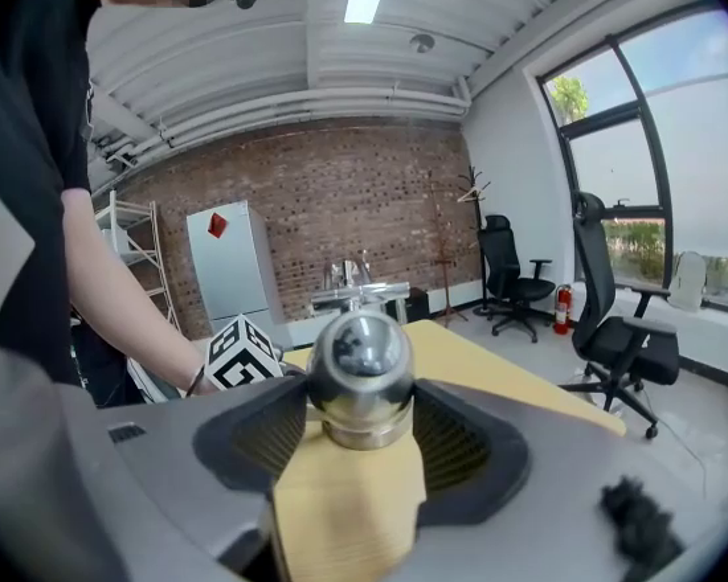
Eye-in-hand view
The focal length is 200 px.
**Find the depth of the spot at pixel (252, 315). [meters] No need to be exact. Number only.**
1.5

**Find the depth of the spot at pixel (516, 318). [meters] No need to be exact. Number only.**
1.8

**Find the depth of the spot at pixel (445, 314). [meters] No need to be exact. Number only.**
2.5

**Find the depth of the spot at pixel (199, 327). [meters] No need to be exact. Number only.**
2.0

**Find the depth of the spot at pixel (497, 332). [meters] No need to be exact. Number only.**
1.7

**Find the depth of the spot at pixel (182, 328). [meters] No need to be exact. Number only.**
1.9

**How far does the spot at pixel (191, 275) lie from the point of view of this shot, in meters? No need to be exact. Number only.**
1.8

